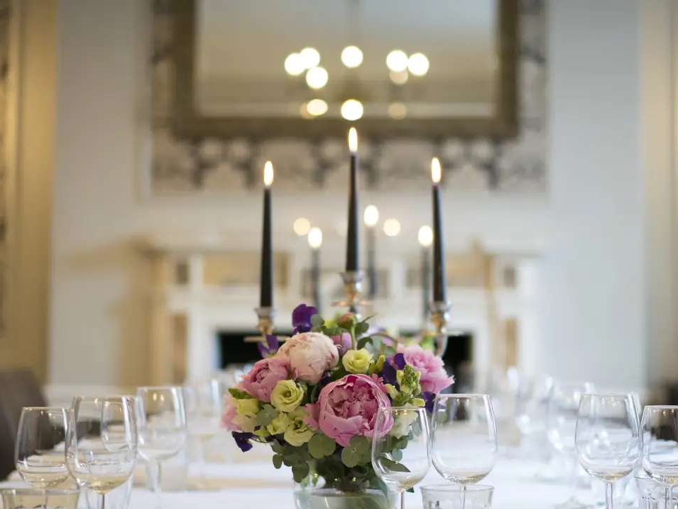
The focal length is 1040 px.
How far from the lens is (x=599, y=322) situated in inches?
182

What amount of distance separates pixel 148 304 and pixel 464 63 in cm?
177

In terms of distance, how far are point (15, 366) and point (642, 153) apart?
3200 millimetres

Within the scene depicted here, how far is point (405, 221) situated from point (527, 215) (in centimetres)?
55

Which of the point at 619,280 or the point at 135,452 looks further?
the point at 619,280

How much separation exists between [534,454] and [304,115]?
273cm

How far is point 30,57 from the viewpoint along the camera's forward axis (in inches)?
203

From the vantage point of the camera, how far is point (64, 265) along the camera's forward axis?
15.2ft

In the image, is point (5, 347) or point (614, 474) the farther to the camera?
point (5, 347)

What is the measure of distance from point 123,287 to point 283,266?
0.72 metres

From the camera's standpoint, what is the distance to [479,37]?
4.67 m

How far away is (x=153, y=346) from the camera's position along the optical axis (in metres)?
4.59

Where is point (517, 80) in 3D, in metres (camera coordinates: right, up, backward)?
(0.80, 0.78, -4.65)

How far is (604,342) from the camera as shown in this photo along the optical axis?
4.60m

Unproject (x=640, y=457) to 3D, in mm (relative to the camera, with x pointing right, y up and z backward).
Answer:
(366, -246, -1261)

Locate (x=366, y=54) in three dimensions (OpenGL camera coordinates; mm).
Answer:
(124, 910, -4729)

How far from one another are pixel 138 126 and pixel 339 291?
117cm

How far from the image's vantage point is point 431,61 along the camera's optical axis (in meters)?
4.68

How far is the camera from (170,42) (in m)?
4.71

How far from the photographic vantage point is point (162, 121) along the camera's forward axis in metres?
4.69

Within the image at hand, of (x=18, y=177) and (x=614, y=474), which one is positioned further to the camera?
(x=18, y=177)
